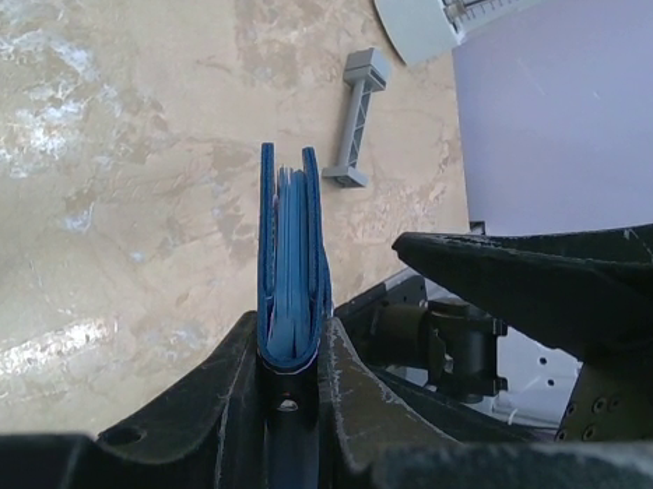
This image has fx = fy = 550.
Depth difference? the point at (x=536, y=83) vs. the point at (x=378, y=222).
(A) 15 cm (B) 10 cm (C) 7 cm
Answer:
B
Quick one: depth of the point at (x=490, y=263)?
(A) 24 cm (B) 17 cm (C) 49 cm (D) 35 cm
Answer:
B
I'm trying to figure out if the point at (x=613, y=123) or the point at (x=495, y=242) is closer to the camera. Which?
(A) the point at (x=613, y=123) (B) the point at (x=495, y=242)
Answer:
B
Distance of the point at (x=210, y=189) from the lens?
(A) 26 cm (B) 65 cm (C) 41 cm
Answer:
C
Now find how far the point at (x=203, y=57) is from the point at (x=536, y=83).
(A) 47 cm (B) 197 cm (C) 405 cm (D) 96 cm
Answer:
A
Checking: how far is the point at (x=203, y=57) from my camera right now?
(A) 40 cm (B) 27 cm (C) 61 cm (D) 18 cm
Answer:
A
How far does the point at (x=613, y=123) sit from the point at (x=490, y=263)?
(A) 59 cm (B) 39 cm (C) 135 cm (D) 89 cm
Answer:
A
